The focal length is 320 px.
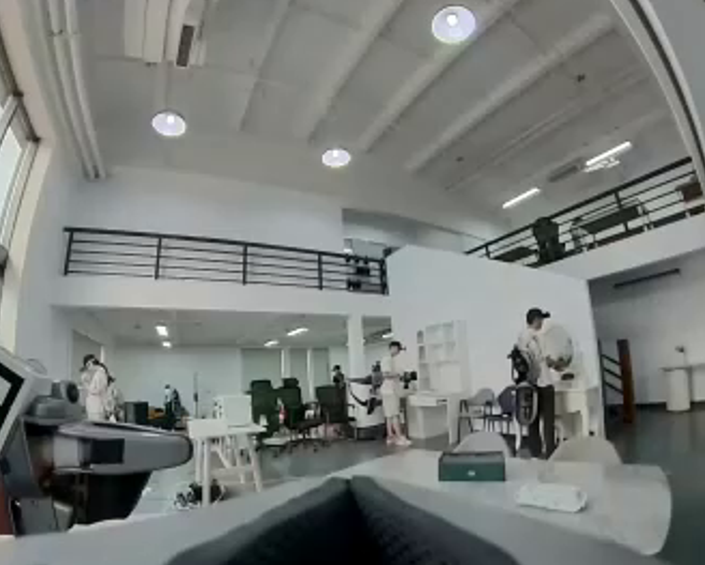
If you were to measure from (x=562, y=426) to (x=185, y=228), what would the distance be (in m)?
6.768

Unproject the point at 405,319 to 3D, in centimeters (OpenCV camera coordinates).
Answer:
(106.4, 73.0, 643.2)

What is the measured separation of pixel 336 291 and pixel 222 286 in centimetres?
224.8

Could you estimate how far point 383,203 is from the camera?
8008mm

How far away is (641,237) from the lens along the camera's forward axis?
4102mm

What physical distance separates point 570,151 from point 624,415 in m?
6.554

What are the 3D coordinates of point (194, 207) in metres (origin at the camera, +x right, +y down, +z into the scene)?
(-3.010, -1.485, 5.825)

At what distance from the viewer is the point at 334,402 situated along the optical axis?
17.850 ft

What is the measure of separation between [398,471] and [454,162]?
8222 mm

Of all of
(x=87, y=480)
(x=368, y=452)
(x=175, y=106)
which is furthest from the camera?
(x=175, y=106)

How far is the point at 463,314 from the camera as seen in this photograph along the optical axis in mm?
5318

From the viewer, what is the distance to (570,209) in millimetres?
5547

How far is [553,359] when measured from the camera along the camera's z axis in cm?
365.6

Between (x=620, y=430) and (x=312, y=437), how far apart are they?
16.833 ft

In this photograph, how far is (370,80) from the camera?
5851 millimetres

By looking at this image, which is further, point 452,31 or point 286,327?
point 286,327

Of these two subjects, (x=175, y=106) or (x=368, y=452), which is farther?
(x=175, y=106)

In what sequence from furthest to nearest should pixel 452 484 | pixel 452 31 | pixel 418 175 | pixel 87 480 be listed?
1. pixel 418 175
2. pixel 452 31
3. pixel 452 484
4. pixel 87 480

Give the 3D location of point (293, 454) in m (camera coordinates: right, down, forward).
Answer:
(-0.911, 2.621, 4.481)

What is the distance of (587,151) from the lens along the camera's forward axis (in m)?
7.102

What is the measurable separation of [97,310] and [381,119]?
22.015ft

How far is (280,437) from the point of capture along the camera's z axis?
513.8 cm

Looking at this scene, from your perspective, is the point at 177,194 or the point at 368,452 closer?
the point at 368,452
